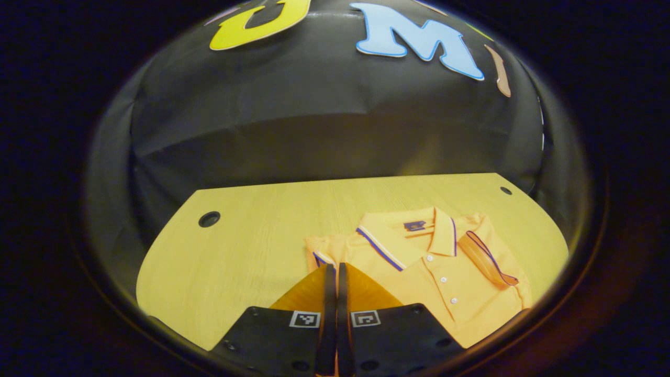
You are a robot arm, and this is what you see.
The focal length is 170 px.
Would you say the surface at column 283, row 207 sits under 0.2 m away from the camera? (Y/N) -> N
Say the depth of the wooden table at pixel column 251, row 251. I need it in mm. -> 220 mm
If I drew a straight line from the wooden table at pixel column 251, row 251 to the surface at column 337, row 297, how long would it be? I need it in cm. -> 18.8 cm
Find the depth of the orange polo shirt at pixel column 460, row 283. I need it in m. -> 0.147 m
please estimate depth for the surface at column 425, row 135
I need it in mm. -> 362 mm
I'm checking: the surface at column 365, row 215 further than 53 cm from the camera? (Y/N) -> N
